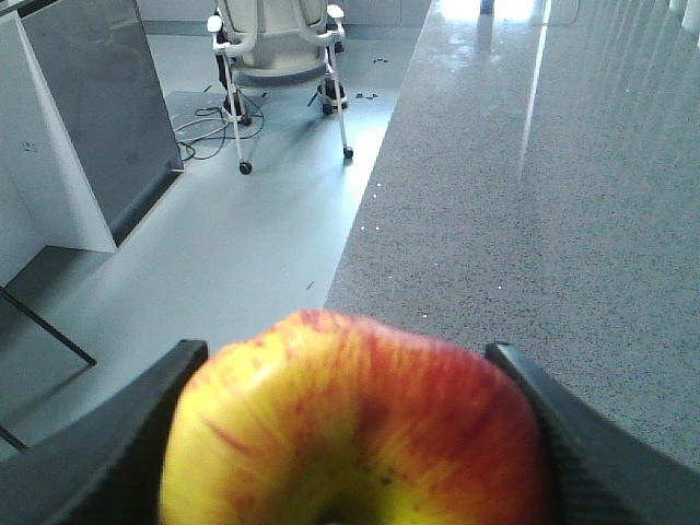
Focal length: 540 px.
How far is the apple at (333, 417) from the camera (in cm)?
9.2
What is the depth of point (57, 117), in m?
1.81
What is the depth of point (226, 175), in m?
2.59
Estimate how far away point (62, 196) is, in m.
2.03
